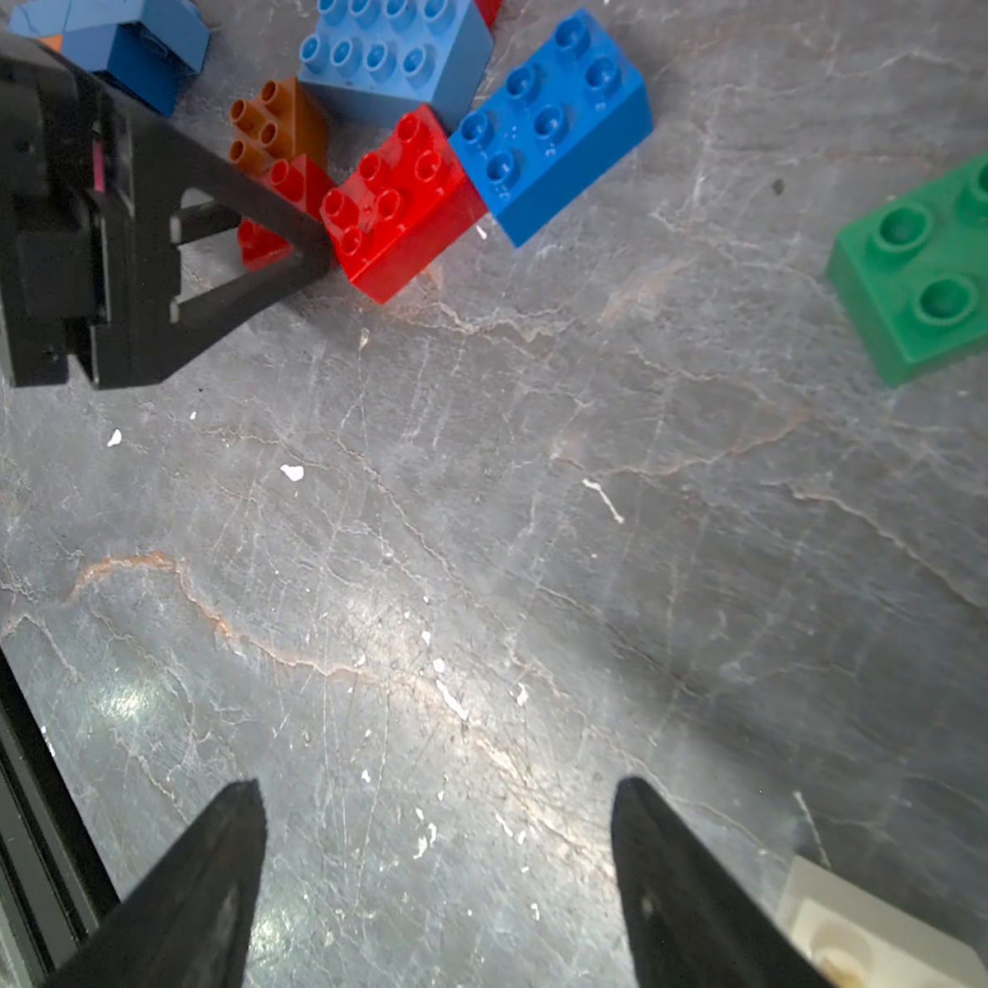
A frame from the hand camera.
**Question:** In the eye-in-hand camera, how far vertically is the white lego brick at pixel (869, 948) from the gripper's approach line?
**Answer:** The vertical component of the white lego brick at pixel (869, 948)'s offset from the gripper axis, in the wrist image, is 1.3 inches down.

**Question:** How far apart are the fingertips and the orange square brick at pixel (281, 125)?
**Answer:** The Euclidean distance from the gripper fingertips to the orange square brick at pixel (281, 125) is 8.4 inches.

**Question:** In this picture, the white lego brick at pixel (869, 948) is left of the gripper or right?
**Answer:** In the photo, the white lego brick at pixel (869, 948) is found to the right of the gripper.

